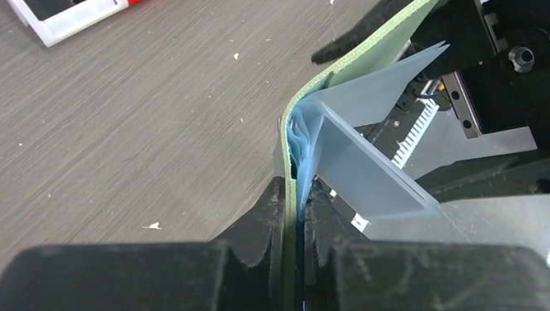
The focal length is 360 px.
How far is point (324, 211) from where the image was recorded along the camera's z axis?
0.336 feet

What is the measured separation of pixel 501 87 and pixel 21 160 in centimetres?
50.5

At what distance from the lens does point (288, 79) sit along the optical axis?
1.899 ft

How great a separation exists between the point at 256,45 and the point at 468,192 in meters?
0.466

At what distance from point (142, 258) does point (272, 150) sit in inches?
19.96

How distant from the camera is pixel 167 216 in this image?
47.7 centimetres

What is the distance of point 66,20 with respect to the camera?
462 mm

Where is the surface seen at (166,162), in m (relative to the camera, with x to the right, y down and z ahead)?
(-0.146, 0.009, 0.494)

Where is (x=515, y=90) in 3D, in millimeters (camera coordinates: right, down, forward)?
(126, -34, 175)

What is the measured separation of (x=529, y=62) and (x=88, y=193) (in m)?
0.472

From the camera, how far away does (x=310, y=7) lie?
2.057 feet

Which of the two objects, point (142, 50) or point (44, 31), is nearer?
point (44, 31)

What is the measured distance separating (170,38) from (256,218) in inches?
19.85

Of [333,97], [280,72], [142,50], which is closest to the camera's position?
[333,97]

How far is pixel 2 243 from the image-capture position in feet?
1.386

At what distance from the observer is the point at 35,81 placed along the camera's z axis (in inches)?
18.58

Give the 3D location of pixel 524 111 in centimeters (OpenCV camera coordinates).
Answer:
(13.0, -2.3, 17.5)

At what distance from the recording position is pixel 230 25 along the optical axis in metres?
0.573

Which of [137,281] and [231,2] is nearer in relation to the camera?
[137,281]

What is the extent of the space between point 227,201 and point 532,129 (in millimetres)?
391

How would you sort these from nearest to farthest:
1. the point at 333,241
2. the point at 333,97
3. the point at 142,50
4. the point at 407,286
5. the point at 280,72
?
the point at 407,286, the point at 333,241, the point at 333,97, the point at 142,50, the point at 280,72

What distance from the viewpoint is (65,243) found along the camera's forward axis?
439 mm
